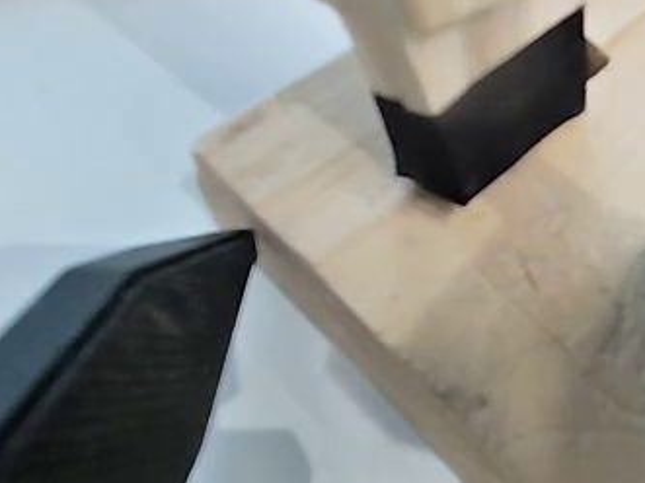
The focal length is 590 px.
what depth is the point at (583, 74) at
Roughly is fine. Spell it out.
ten centimetres
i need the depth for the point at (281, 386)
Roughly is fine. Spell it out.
twelve centimetres
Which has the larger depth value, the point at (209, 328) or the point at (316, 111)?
the point at (316, 111)
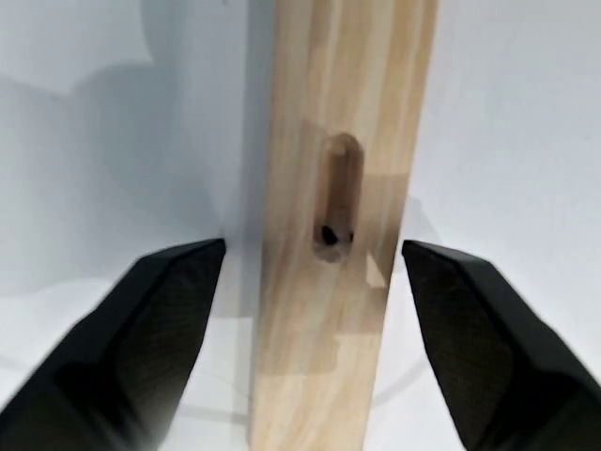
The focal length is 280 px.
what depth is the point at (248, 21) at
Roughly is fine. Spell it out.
eight centimetres
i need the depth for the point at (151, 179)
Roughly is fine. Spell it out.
nine centimetres
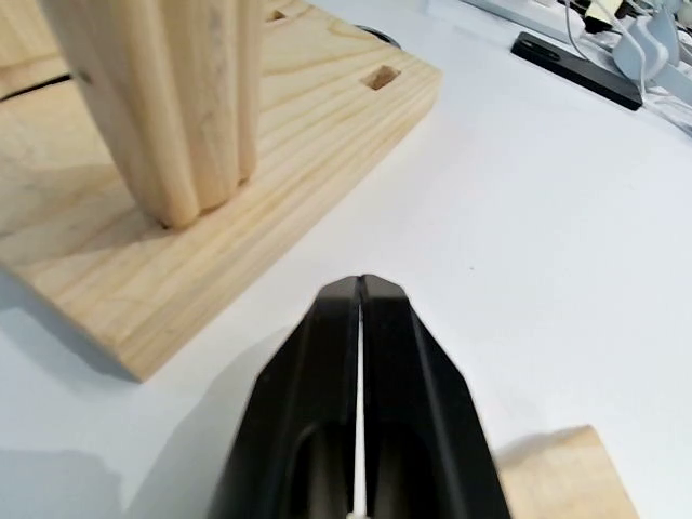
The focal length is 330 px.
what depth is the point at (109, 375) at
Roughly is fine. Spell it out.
ten centimetres
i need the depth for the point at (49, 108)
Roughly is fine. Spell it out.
thirteen centimetres
